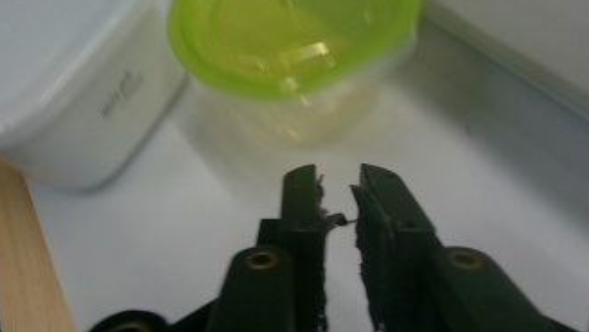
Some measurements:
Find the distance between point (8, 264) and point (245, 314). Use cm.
approx. 21.3 centimeters

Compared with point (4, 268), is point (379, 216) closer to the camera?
yes

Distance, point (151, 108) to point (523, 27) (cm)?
approx. 19.6 centimeters

